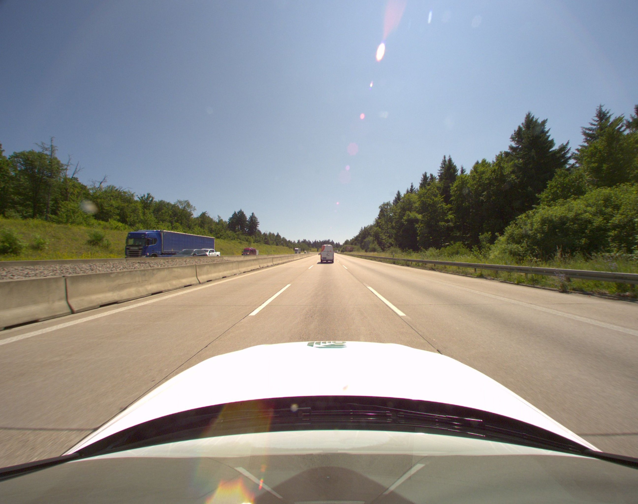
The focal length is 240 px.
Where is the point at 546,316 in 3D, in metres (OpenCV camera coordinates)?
(5.22, 1.51, 5.59)

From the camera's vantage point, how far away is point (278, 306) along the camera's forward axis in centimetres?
679

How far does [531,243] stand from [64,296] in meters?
22.6

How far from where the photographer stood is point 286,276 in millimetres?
15794

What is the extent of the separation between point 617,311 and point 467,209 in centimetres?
5222

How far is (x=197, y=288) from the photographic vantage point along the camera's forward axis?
10.6m

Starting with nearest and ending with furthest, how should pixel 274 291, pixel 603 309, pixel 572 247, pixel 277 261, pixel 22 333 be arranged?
pixel 22 333 < pixel 603 309 < pixel 274 291 < pixel 572 247 < pixel 277 261

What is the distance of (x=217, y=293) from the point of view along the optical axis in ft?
30.2

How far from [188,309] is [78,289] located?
3.16 metres

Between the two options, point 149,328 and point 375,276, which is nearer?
point 149,328

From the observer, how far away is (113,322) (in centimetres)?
532

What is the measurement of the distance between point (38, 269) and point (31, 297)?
352 centimetres

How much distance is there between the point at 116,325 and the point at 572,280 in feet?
49.0

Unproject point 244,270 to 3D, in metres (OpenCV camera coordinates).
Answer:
(-6.45, 1.60, 19.53)

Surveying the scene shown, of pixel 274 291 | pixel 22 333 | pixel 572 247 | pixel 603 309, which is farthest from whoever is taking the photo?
pixel 572 247

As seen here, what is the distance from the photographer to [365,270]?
68.9 feet

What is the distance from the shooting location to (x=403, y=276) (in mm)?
15214

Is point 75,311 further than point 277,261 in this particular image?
No

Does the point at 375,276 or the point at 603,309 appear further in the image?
the point at 375,276

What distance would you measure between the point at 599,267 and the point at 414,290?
6091 millimetres

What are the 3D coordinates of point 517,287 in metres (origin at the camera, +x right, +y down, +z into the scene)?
(8.37, 1.55, 10.29)

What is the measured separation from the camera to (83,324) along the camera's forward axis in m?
5.16

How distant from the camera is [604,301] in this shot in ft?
23.3
